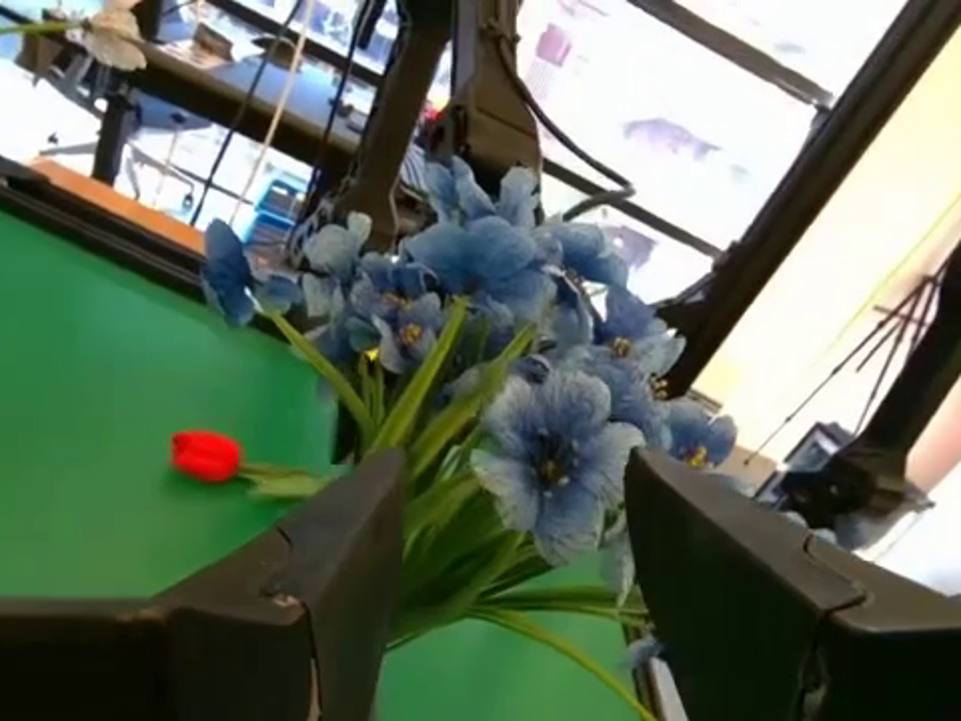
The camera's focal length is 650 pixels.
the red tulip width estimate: 49 mm
